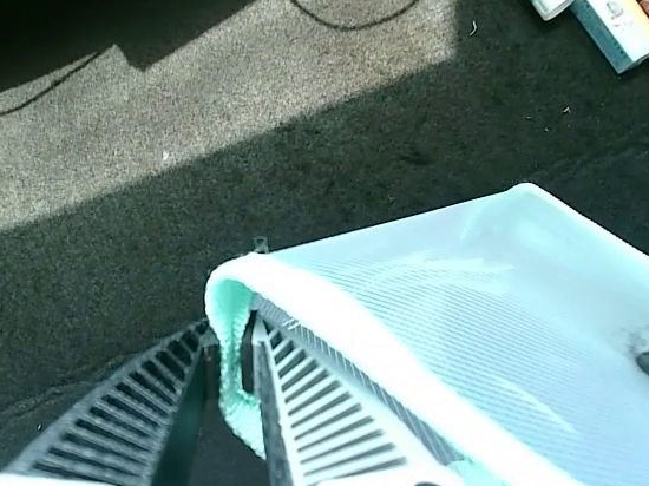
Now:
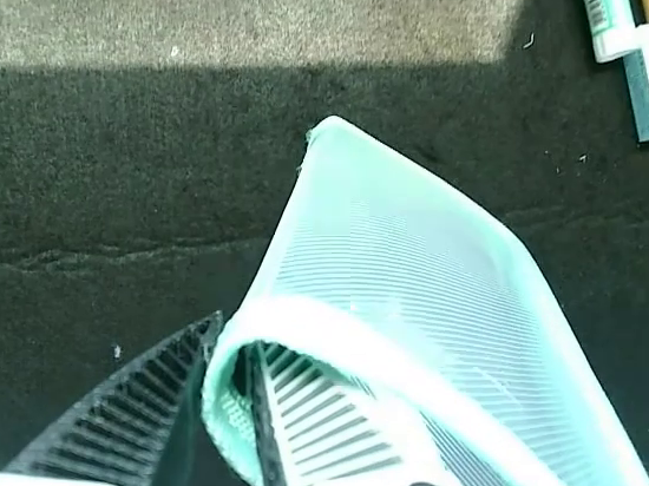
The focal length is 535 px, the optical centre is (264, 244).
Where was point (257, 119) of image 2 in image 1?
[252, 185]
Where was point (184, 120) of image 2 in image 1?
[191, 209]
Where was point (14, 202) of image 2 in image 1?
[73, 326]
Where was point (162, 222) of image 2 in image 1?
[200, 302]
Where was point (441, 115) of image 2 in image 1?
[415, 121]
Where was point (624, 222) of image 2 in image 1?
[637, 154]
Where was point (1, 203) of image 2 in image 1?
[63, 330]
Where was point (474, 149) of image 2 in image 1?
[458, 140]
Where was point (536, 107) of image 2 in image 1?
[502, 82]
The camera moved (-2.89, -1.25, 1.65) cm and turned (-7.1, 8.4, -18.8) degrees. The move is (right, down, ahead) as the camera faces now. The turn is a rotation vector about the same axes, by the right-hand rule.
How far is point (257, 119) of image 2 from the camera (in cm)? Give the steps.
Match in image 1: (252, 185)
Lens distortion: small
Without the rotation = (252, 185) rotated by (7.1, -8.4, 18.8) degrees = (204, 103)
Shift in x = 204 - 257 = -53 px
Pixels from centre = 204 - 264 = -60 px
Depth = (focal length * move right - pixels from centre * move ahead) / shift = (535 * (-2.89) - (-60) * 1.65) / (-53) = (-1546.15 - (-99)) / (-53) = -1447.15 / (-53) = 27.3 cm
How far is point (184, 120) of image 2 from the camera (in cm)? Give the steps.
Match in image 1: (191, 209)
Lens distortion: small
Without the rotation = (191, 209) rotated by (7.1, -8.4, 18.8) degrees = (135, 104)
Shift in x = 135 - 184 = -49 px
Pixels from centre = 135 - 264 = -129 px
Depth = (focal length * move right - pixels from centre * move ahead) / shift = (535 * (-2.89) - (-129) * 1.65) / (-49) = (-1546.15 - (-212.85)) / (-49) = -1333.3 / (-49) = 27.2 cm
